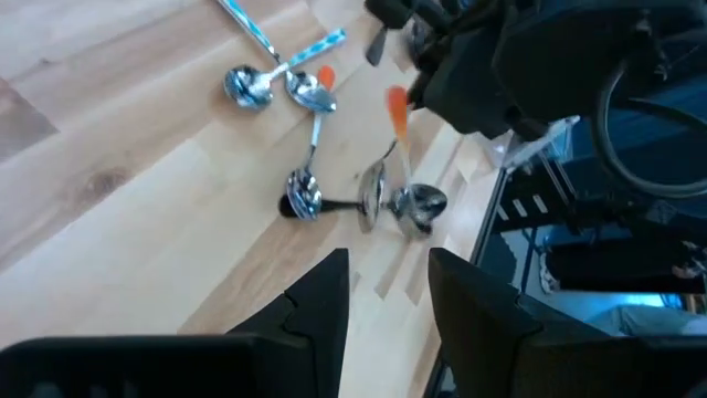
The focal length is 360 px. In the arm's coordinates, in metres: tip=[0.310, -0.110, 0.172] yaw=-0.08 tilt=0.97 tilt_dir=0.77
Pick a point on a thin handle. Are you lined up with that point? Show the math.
Thin handle: pixel (335, 39)
Where the gripper would land, going straight down: (182, 293)
Gap right in the picture ≈ 0.110 m
Gap up in the picture ≈ 0.265 m
Picture right, in the arm's axes = (cos(yaw), sin(yaw)) = (cos(-0.08), sin(-0.08)) = (0.997, -0.080)
Picture up, in the arm's axes = (-sin(yaw), cos(yaw)) = (0.080, 0.997)
Move = gap right × picture right + gap up × picture up = 0.110 × (0.997, -0.080) + 0.265 × (0.080, 0.997) = (0.131, 0.255) m
Goal = tip + move = (0.310, -0.110) + (0.131, 0.255) = (0.441, 0.145) m
Distance to move = √(0.131² + 0.255²) = 0.287 m
Lined up (within 0.02 m)? 0.287 ≥ 0.02, so no
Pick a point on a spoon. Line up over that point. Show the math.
Spoon: pixel (303, 187)
Where the gripper would land, going straight down: (182, 293)
Gap right in the picture ≈ 0.078 m
Gap up in the picture ≈ 0.090 m
Picture right, in the arm's axes = (cos(yaw), sin(yaw)) = (cos(-0.08), sin(-0.08)) = (0.997, -0.080)
Picture up, in the arm's axes = (-sin(yaw), cos(yaw)) = (0.080, 0.997)
Move = gap right × picture right + gap up × picture up = 0.078 × (0.997, -0.080) + 0.090 × (0.080, 0.997) = (0.085, 0.083) m
Goal = tip + move = (0.310, -0.110) + (0.085, 0.083) = (0.395, -0.027) m
Distance to move = √(0.085² + 0.083²) = 0.119 m
Lined up already (within 0.02 m)? 0.119 ≥ 0.02, so no
